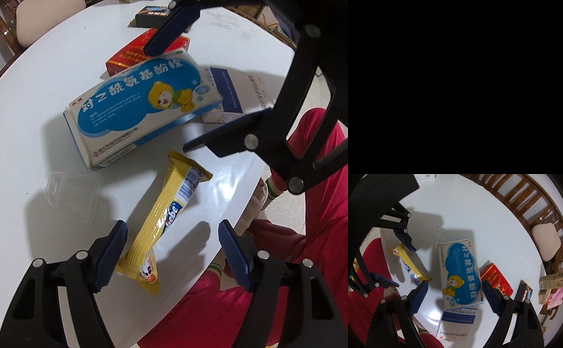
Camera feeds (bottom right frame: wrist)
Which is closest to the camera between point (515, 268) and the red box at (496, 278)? the red box at (496, 278)
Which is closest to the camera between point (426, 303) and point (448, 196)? point (426, 303)
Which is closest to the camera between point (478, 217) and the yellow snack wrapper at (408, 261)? the yellow snack wrapper at (408, 261)
